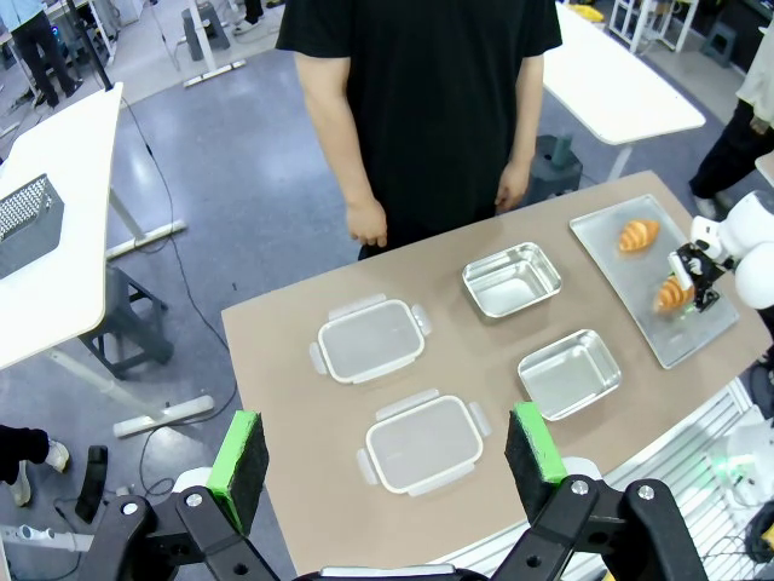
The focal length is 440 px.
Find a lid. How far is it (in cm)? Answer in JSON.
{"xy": [426, 442], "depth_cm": 74.0}
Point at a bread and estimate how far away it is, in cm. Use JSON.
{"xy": [641, 233], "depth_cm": 90.0}
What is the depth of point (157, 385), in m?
1.722
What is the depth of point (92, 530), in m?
1.377
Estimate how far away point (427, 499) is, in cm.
69.1
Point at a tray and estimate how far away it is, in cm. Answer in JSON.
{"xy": [573, 372], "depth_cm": 79.0}
